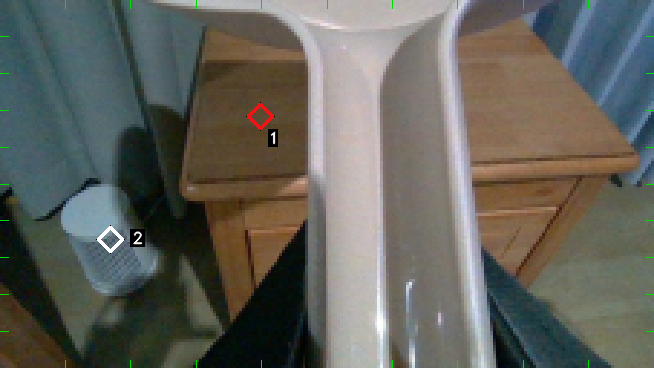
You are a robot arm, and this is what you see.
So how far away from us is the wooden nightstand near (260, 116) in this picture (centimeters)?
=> approx. 50.0 cm
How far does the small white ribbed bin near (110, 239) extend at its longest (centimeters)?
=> approx. 20.6 cm
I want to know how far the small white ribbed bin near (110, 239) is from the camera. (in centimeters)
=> approx. 73.4 cm
